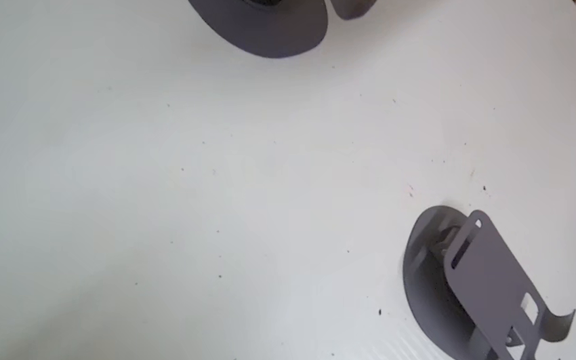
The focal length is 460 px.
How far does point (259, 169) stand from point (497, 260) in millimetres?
135

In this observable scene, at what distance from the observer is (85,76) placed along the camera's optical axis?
0.625ft

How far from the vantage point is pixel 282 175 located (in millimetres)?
211

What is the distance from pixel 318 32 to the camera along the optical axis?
0.26 metres

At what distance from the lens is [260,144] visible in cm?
21.3

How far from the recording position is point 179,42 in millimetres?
216

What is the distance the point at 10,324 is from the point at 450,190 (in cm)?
21.5

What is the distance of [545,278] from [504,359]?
9.6cm

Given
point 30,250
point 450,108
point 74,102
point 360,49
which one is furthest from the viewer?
point 450,108

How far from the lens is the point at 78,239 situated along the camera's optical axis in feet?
0.54

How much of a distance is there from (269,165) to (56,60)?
0.08m

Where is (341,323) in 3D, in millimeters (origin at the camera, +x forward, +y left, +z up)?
(193, -24, -59)

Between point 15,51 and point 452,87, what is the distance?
236 mm

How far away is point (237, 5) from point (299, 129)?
0.207 ft

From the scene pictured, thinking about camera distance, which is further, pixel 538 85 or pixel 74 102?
pixel 538 85

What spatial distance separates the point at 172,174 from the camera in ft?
0.62

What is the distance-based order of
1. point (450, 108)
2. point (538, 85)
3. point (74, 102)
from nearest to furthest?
1. point (74, 102)
2. point (450, 108)
3. point (538, 85)

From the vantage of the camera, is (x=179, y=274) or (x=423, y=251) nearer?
(x=179, y=274)

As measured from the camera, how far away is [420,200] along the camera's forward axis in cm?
24.6

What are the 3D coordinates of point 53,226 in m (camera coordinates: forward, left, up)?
(0.164, 0.074, -0.015)

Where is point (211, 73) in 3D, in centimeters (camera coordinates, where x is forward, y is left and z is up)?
(21.6, 3.0, 4.2)

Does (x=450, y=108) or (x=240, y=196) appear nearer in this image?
(x=240, y=196)

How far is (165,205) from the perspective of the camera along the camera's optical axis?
0.18 metres
